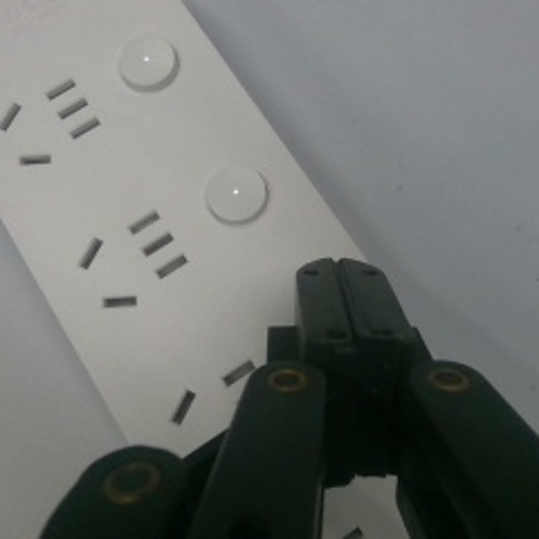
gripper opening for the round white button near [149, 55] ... 1.4 cm.
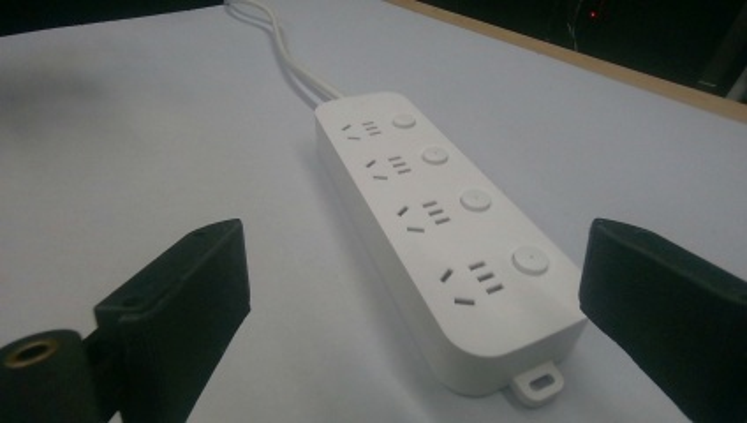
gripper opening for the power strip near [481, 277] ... 7.5 cm.
